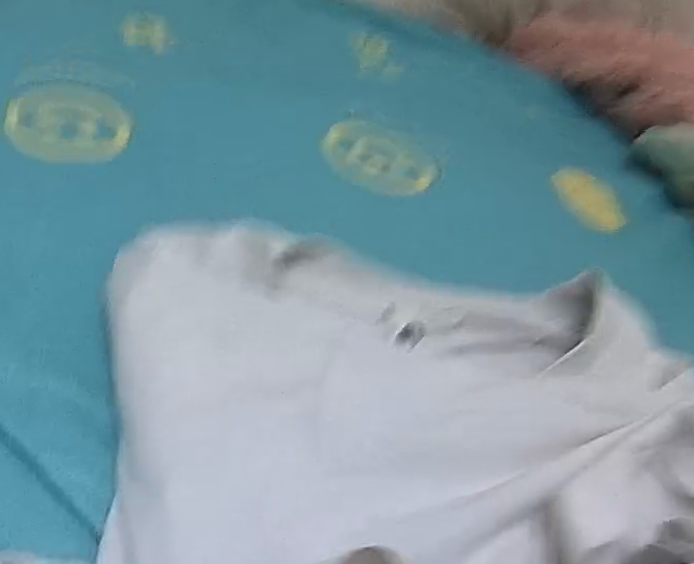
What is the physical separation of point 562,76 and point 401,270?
1.677 ft

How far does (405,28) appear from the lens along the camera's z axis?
733 mm

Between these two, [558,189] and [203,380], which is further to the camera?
[558,189]

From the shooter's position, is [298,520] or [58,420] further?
[58,420]

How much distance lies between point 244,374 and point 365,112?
34.6cm

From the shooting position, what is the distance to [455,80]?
69.8 centimetres

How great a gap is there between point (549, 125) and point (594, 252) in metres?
0.212

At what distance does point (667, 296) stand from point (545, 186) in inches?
4.95

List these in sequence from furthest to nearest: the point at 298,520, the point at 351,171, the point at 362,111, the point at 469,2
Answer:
the point at 469,2 → the point at 362,111 → the point at 351,171 → the point at 298,520

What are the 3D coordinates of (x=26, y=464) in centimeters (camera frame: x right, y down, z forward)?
(-10.7, 6.0, 24.1)

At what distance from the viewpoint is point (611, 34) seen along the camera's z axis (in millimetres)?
799

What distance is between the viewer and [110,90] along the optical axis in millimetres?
487

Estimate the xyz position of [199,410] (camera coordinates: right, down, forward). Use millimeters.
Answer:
(-48, 42, 251)

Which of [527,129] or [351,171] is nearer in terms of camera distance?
[351,171]

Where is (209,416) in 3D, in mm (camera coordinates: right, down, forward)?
(-45, 44, 250)

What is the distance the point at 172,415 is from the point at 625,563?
159 millimetres

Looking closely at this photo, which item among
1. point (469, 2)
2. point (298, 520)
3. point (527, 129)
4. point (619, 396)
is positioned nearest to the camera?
point (298, 520)

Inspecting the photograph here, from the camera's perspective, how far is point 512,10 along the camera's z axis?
0.844 metres

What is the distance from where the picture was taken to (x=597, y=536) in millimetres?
233

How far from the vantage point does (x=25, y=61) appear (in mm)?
496

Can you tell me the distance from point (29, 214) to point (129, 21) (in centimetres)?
31.1

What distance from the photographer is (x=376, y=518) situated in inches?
9.22

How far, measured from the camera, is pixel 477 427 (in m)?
0.279
